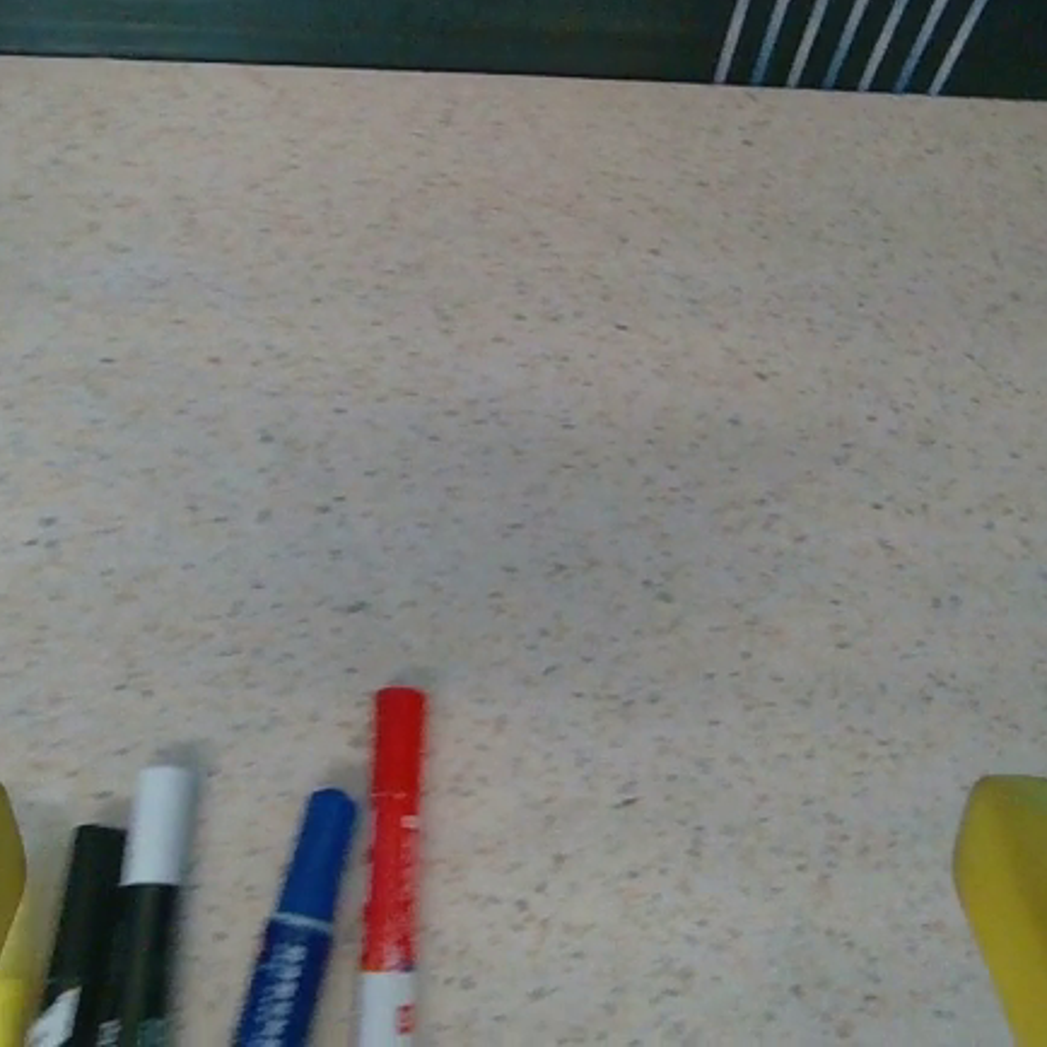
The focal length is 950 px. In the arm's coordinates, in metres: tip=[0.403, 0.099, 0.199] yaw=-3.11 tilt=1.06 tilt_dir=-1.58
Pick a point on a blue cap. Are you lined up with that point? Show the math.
Blue cap: pixel (314, 872)
Going straight down, the gripper lands at: (436, 1010)
Offset right in the picture ≈ -0.033 m
Offset up in the picture ≈ 0.031 m
Picture right, in the arm's axes = (cos(yaw), sin(yaw)) = (cos(-3.11), sin(-3.11)) = (-1.000, -0.032)
Picture up, in the arm's axes = (-sin(yaw), cos(yaw)) = (0.032, -1.000)
Move = offset right * picture right + offset up * picture up = -0.033 * (-1.000, -0.032) + 0.031 * (0.032, -1.000) = (0.034, -0.030) m
New position = tip + move = (0.403, 0.099) + (0.034, -0.030) = (0.437, 0.069) m
Distance to move = sqrt(0.034^2 + (-0.030)^2) = 0.045 m
Lined up (within 0.02 m)? 0.045 >= 0.02, so no
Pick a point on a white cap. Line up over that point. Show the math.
White cap: pixel (165, 787)
Going straight down, the gripper lands at: (436, 1010)
Offset right in the picture ≈ -0.075 m
Offset up in the picture ≈ 0.052 m
Picture right, in the arm's axes = (cos(yaw), sin(yaw)) = (cos(-3.11), sin(-3.11)) = (-1.000, -0.032)
Picture up, in the arm's axes = (-sin(yaw), cos(yaw)) = (0.032, -1.000)
Move = offset right * picture right + offset up * picture up = -0.075 * (-1.000, -0.032) + 0.052 * (0.032, -1.000) = (0.077, -0.050) m
New position = tip + move = (0.403, 0.099) + (0.077, -0.050) = (0.480, 0.049) m
Distance to move = sqrt(0.077^2 + (-0.050)^2) = 0.092 m
Lined up already (within 0.02 m)? 0.092 >= 0.02, so no
